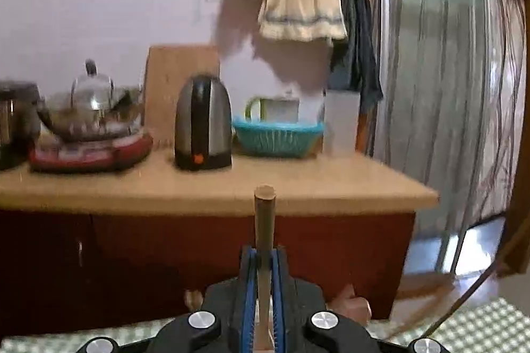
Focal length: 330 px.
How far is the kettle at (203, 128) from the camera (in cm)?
77.5
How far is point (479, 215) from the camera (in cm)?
180.1
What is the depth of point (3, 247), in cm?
58.6
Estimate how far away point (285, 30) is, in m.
1.020
